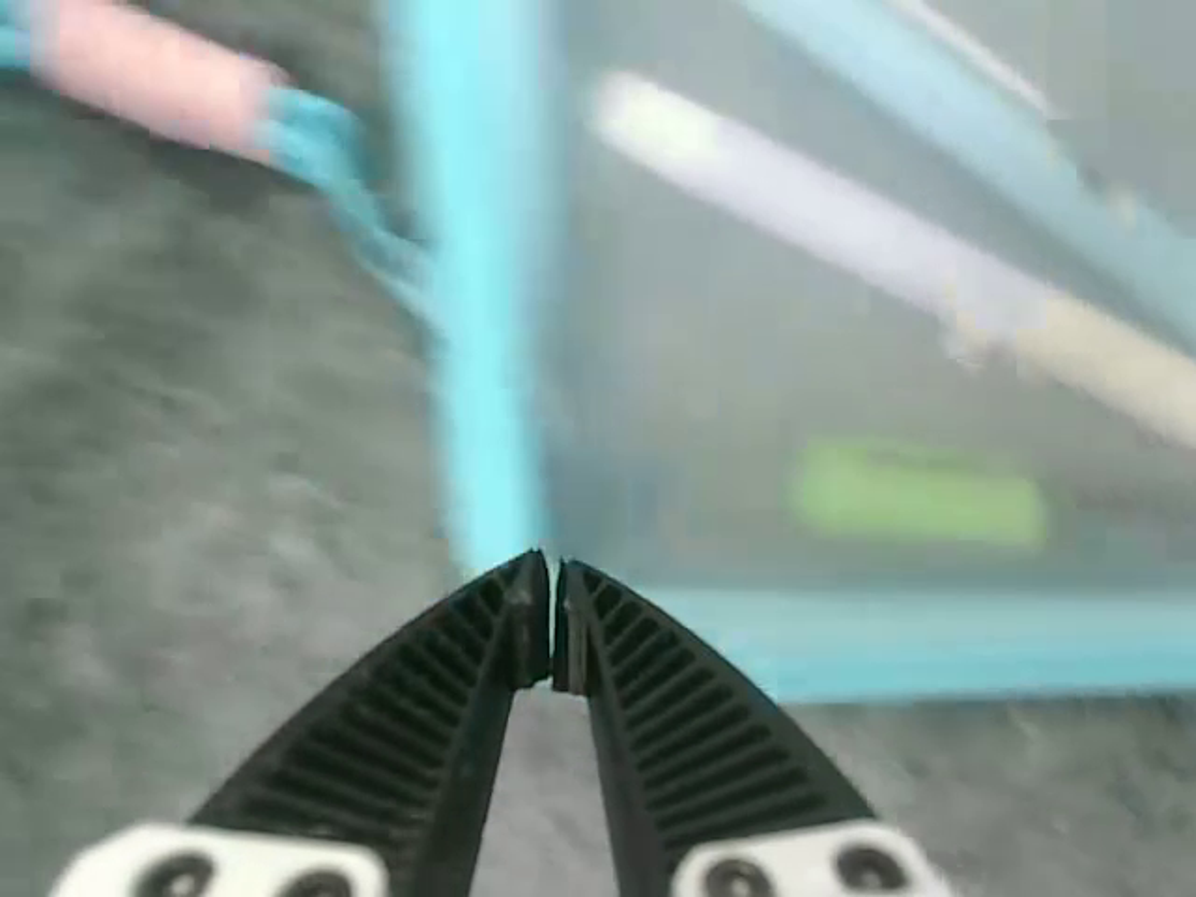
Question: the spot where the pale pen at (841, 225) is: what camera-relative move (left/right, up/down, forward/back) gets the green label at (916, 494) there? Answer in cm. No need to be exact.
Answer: Left 2 cm, up 5 cm, back 1 cm

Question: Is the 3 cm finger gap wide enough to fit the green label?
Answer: Yes

